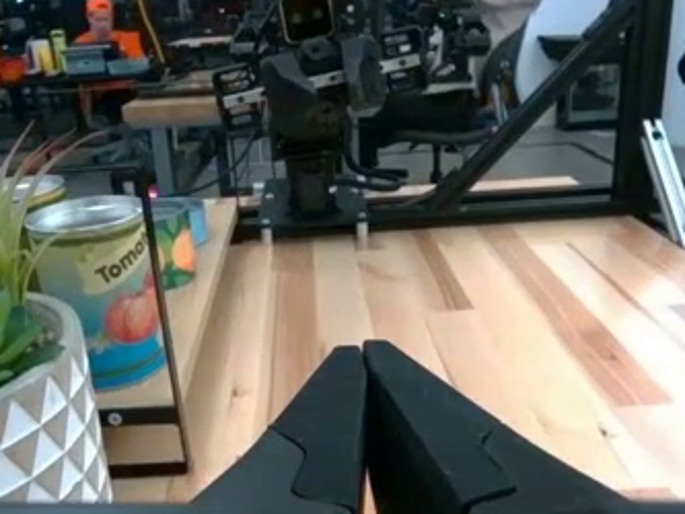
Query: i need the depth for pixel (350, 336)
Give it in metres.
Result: 0.53 m
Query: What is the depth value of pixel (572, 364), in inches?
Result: 19 in
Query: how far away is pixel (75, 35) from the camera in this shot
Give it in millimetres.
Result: 3326 mm
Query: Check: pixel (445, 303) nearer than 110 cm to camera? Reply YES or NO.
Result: YES
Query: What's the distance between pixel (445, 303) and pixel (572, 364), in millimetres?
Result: 131 mm
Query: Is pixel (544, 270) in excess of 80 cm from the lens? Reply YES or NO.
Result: NO
